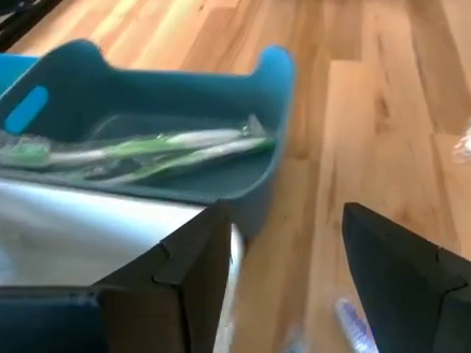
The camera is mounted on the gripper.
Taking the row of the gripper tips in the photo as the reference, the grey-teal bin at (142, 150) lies above it.
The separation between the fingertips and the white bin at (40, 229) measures 0.181 metres.
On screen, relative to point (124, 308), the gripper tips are higher.
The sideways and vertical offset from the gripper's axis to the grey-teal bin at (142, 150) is 0.100 metres left and 0.029 metres down.
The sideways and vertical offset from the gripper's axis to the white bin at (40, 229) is 0.145 metres left and 0.058 metres down.
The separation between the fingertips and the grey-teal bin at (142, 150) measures 0.193 metres.
